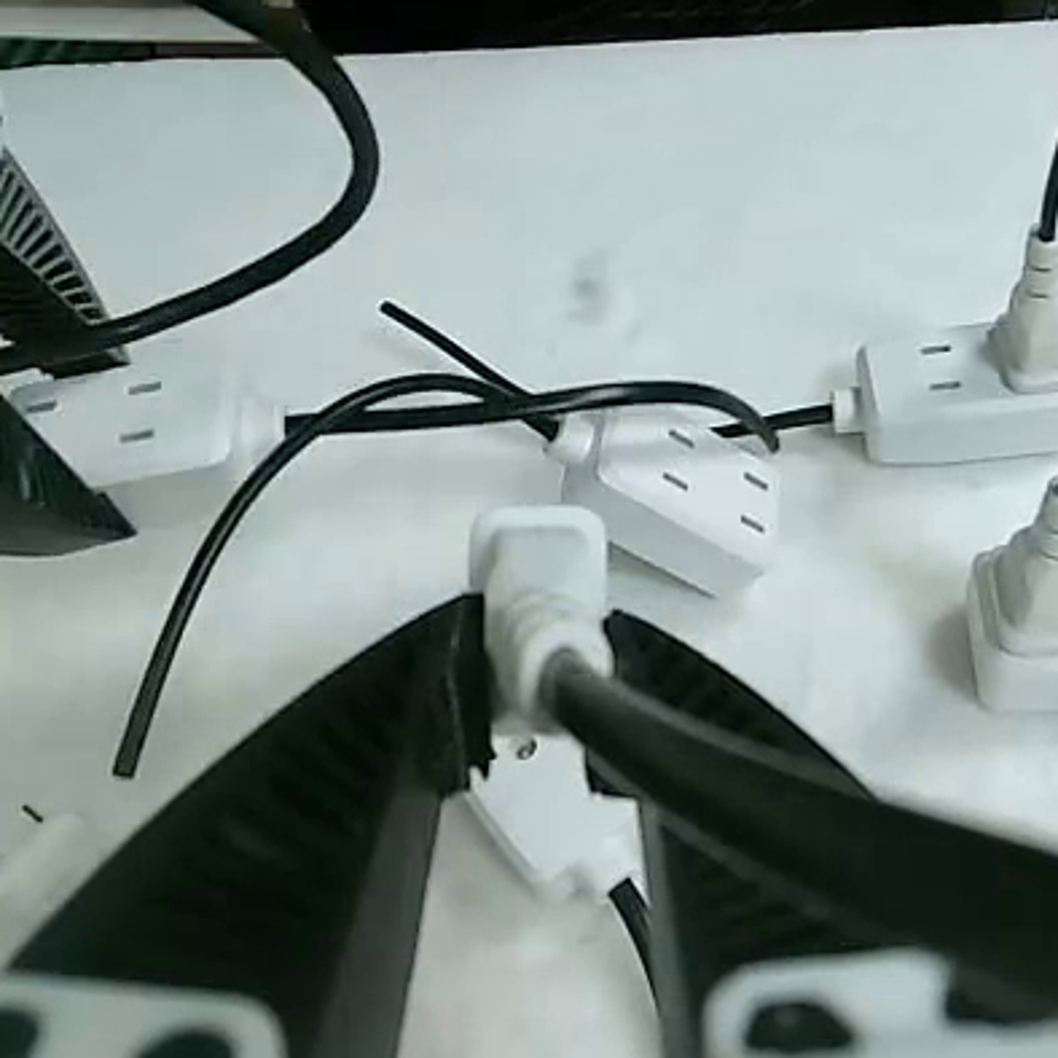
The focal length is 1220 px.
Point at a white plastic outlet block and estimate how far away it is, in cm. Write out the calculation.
Location: (941, 404)
Opposite edges: (956, 329), (970, 460)
Apparent span = √((970 - 956)² + (460 - 329)²) = 132 px
Real span ≈ 3.2 cm
Depth = focal length × real span / apparent span = 1220 × 3.2 / 132 = 29.6 cm
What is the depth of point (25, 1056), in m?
0.070
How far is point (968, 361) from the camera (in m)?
0.290
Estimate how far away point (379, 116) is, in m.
0.423
